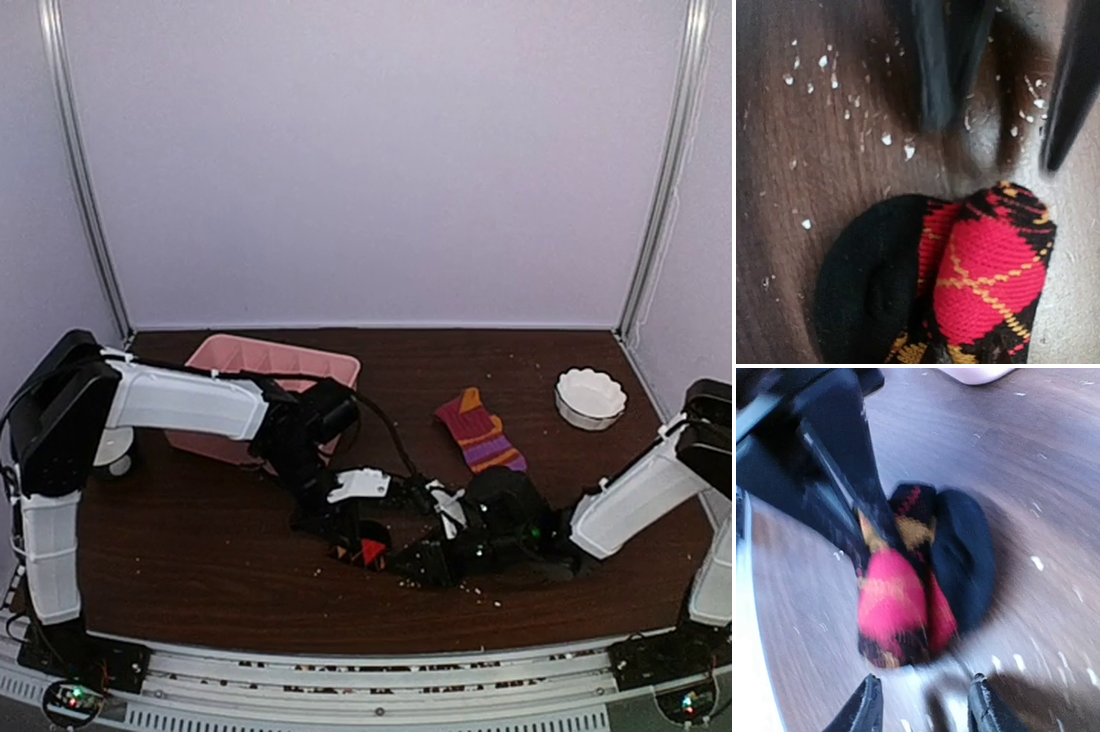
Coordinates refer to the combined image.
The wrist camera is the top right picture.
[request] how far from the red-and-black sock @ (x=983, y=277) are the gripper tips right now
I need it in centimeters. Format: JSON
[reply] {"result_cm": 3.3}
